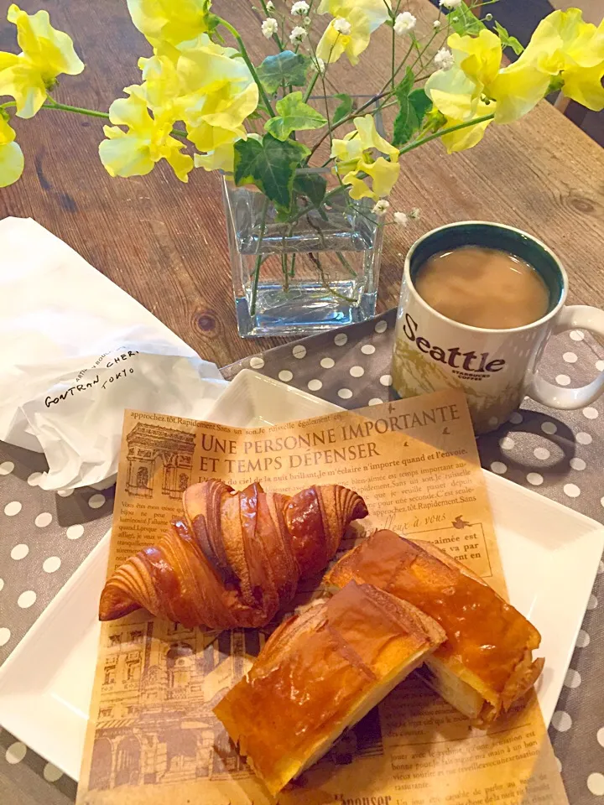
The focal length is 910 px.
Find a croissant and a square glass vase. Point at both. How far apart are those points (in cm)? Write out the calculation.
Croissant: pixel (232, 556), depth: about 45.2 cm
Square glass vase: pixel (302, 261), depth: about 55.5 cm
Gap in the image plane: about 16.6 cm
Depth gap = 55.5 - 45.2 = 10.3 cm
Straight-line distance = sqrt(gap in the image plane^2 + depth gap^2) = sqrt(16.6^2 + 10.3^2) = 19.5 cm
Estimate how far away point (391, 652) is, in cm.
41.3
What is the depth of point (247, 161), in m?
0.444
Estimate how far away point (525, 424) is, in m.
0.544
